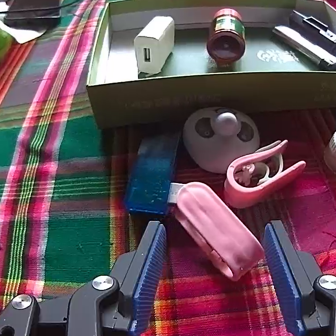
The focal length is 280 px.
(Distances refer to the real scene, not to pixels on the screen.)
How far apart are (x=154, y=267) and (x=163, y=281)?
0.107 feet

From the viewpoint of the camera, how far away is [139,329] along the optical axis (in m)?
0.07

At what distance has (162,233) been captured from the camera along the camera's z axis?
0.11m

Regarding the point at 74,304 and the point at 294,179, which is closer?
the point at 74,304

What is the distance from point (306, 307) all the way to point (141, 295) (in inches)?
1.93

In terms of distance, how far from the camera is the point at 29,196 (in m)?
0.16

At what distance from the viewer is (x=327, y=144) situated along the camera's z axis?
0.17 m

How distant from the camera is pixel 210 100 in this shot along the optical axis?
16.8cm

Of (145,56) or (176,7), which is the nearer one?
(145,56)

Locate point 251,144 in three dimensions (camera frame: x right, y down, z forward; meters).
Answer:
(0.047, -0.013, 0.153)

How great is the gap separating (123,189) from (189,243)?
48mm

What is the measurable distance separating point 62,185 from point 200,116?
0.301ft

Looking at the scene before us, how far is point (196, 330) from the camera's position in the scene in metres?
0.11

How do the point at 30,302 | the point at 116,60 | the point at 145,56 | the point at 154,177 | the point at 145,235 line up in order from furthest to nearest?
1. the point at 116,60
2. the point at 145,56
3. the point at 154,177
4. the point at 145,235
5. the point at 30,302

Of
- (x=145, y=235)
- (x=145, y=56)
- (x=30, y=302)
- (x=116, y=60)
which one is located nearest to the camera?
(x=30, y=302)

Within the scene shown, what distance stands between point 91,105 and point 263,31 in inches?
7.71

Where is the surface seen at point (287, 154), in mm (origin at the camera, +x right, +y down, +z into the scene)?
(74, -8, 164)

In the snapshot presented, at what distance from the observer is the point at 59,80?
0.731ft

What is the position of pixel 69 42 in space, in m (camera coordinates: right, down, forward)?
(-0.108, -0.129, 0.262)

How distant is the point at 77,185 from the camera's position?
16.0 centimetres

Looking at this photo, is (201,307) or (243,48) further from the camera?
(243,48)

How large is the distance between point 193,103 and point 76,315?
0.14m

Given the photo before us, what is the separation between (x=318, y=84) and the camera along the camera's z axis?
0.16m
